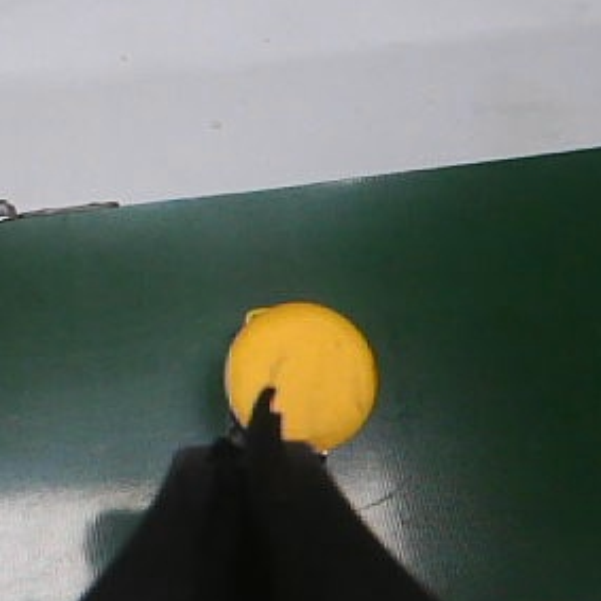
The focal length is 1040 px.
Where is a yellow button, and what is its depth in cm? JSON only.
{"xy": [300, 349], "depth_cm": 29.0}
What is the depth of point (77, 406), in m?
0.326
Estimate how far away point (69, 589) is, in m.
0.314
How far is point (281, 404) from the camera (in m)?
0.291
